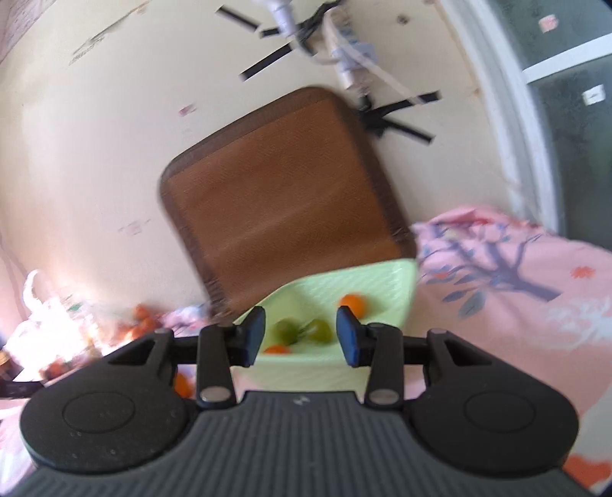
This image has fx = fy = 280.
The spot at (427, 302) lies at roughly 11.2 inches from the camera.
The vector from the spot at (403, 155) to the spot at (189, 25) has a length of 19.7 inches.
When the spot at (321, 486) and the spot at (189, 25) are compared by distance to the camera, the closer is the spot at (321, 486).
